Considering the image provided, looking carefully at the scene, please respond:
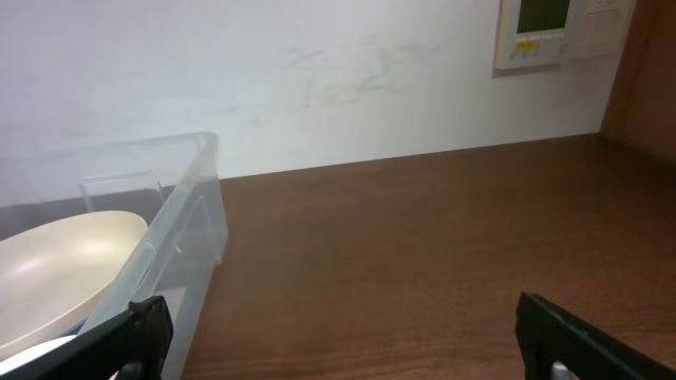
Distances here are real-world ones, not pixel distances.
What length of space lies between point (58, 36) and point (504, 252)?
67.9 cm

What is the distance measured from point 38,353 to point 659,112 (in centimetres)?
81.1

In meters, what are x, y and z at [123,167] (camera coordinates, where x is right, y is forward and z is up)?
(-0.269, 0.433, 0.027)

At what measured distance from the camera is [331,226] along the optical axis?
461 millimetres

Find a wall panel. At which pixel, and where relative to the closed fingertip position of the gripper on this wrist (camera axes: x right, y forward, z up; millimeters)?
(544,25), offset (331, 441, 292)

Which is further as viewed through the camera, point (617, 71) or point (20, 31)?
point (617, 71)

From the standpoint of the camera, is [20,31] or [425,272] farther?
[20,31]

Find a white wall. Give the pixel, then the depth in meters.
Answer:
(316, 73), 0.558 meters

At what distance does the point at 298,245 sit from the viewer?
42.9 cm

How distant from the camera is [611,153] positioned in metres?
0.574

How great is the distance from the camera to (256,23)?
0.517 metres

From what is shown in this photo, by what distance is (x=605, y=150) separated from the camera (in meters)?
0.588

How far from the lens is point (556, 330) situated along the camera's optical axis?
0.074 m

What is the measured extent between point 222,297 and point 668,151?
2.257ft

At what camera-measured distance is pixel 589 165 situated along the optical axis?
0.547 m

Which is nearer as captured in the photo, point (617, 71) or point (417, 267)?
point (417, 267)

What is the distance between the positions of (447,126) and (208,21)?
430 millimetres

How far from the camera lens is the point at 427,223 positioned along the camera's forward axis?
1.460 ft

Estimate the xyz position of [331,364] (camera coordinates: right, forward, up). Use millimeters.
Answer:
(-3, 281, -145)
